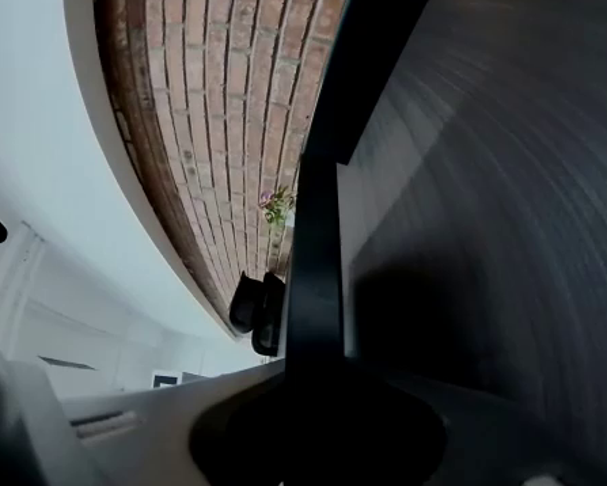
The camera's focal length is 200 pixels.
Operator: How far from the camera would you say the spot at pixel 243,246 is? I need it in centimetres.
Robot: Approx. 105.6 centimetres.
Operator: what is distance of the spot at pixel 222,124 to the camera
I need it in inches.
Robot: Approx. 21.2 inches.
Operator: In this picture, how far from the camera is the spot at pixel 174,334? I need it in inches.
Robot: Approx. 136.6 inches.
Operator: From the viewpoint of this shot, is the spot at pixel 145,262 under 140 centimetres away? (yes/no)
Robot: Yes.
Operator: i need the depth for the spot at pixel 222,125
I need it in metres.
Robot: Approx. 0.540 metres.
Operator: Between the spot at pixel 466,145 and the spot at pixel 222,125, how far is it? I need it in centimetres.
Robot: Approx. 62.8 centimetres.
